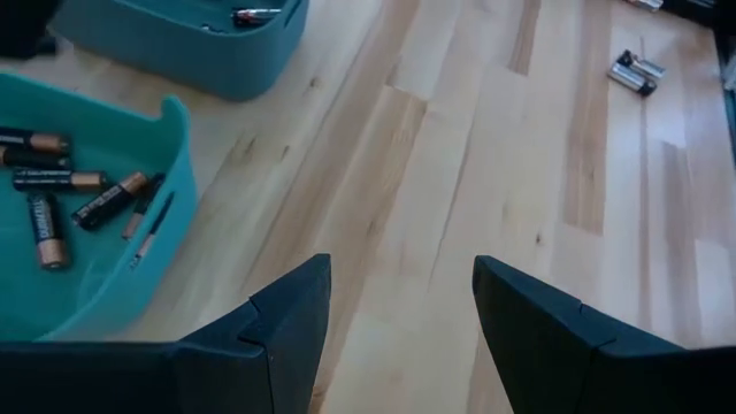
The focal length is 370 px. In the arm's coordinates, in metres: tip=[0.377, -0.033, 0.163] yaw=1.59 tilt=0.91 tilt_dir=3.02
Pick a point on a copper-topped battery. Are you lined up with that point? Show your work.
Copper-topped battery: pixel (41, 179)
Spot straight below the gripper: (345, 363)
Offset right in the image ≈ -0.202 m
Offset up in the image ≈ 0.098 m
Image right, in the arm's axes = (cos(yaw), sin(yaw)) = (cos(1.59), sin(1.59)) = (-0.019, 1.000)
Image up, in the arm's axes = (-sin(yaw), cos(yaw)) = (-1.000, -0.019)
Move = offset right × image right + offset up × image up = -0.202 × (-0.019, 1.000) + 0.098 × (-1.000, -0.019) = (-0.094, -0.204) m
Target = tip + move = (0.377, -0.033) + (-0.094, -0.204) = (0.283, -0.237) m
Length of the move = √((-0.094)² + (-0.204)²) = 0.225 m
Lined up (within 0.02 m)? 0.225 ≥ 0.02, so no
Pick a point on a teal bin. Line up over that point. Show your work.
Teal bin: pixel (131, 138)
Spot straight below the gripper: (345, 363)
Offset right in the image ≈ -0.154 m
Offset up in the image ≈ 0.128 m
Image right, in the arm's axes = (cos(yaw), sin(yaw)) = (cos(1.59), sin(1.59)) = (-0.019, 1.000)
Image up, in the arm's axes = (-sin(yaw), cos(yaw)) = (-1.000, -0.019)
Move = offset right × image right + offset up × image up = -0.154 × (-0.019, 1.000) + 0.128 × (-1.000, -0.019) = (-0.125, -0.156) m
Target = tip + move = (0.377, -0.033) + (-0.125, -0.156) = (0.252, -0.189) m
Length of the move = √((-0.125)² + (-0.156)²) = 0.200 m
Already lined up (within 0.02 m)? 0.200 ≥ 0.02, so no
